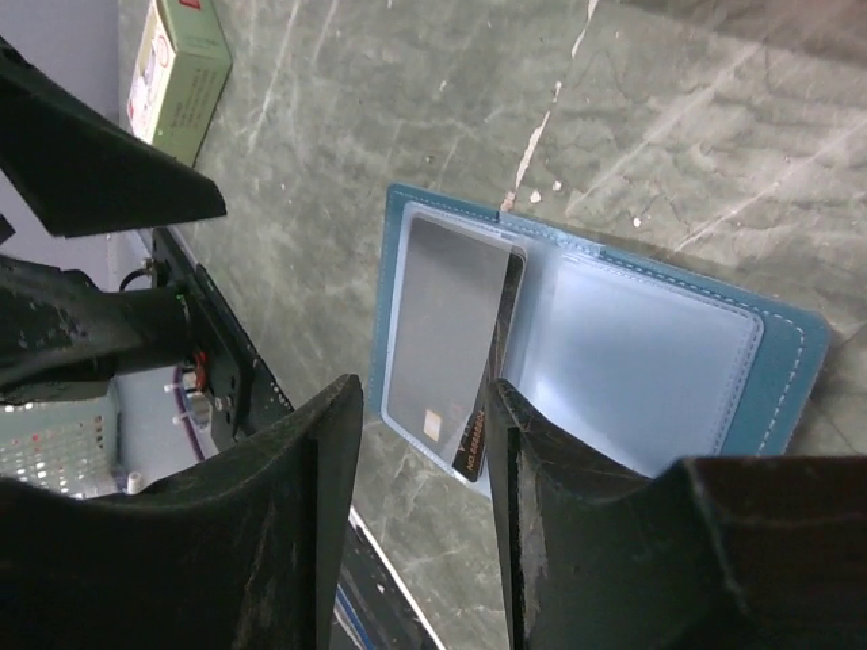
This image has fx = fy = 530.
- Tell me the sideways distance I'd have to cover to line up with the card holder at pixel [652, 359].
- 2.3 inches right.
